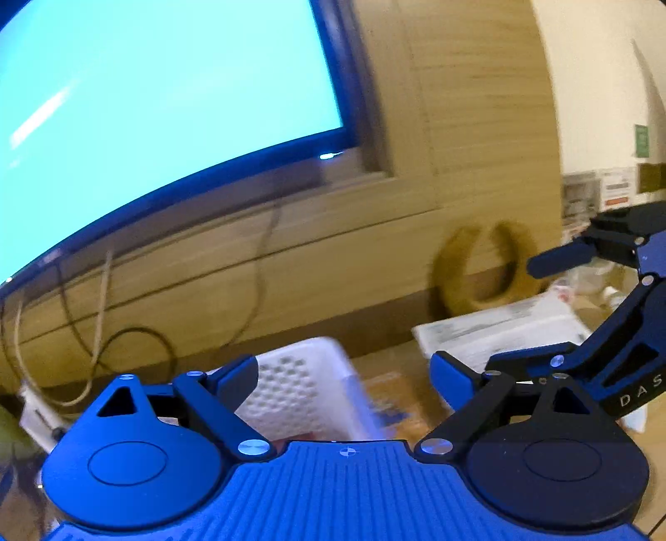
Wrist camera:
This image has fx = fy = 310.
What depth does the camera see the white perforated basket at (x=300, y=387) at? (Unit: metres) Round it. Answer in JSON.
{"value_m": 0.32}
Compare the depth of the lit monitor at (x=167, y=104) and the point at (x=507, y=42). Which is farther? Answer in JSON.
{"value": "point at (x=507, y=42)"}
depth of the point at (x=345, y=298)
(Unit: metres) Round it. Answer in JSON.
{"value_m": 0.46}
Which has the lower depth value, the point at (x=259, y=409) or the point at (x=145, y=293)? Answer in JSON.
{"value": "point at (x=259, y=409)"}
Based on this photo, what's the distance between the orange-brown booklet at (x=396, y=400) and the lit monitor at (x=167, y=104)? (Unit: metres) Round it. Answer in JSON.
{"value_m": 0.44}
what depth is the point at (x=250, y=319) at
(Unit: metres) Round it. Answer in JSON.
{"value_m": 0.45}
